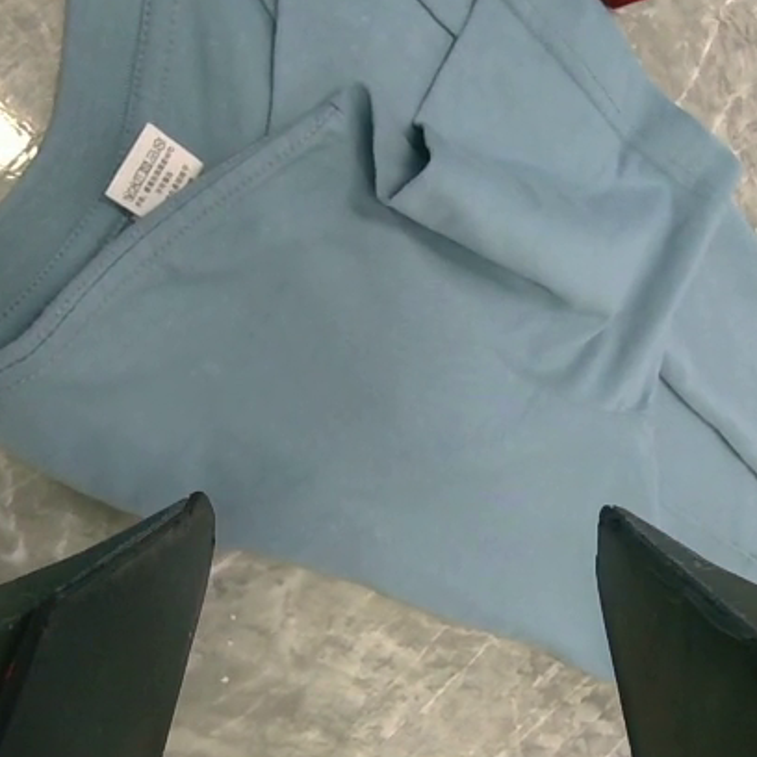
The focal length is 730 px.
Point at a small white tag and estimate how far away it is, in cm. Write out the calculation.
Position in the image: (149, 169)
Endpoints: (128, 210), (177, 143)
Size in pixels = √((177 − 128)² + (210 − 143)²) = 83 px
Actual size ≈ 2.6 cm
Depth = focal length × actual size ÷ size in pixels = 730 × 2.6 ÷ 83 = 22.9 cm
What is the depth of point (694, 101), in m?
0.366
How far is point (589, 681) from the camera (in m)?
0.434
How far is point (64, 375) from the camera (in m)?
0.216
